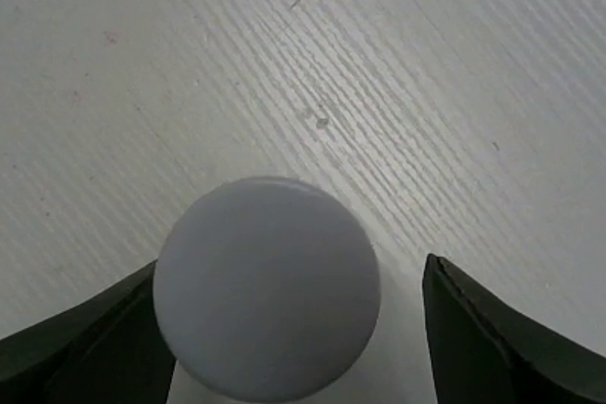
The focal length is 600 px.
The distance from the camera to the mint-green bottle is 77 mm.
